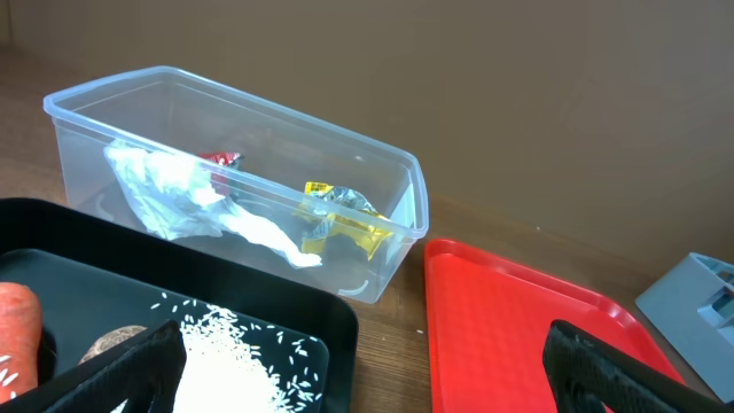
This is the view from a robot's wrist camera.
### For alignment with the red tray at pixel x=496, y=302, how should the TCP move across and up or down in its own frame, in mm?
Shift 147 millimetres right and 212 millimetres down.

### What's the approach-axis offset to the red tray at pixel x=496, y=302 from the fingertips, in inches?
Still 10.4 inches.

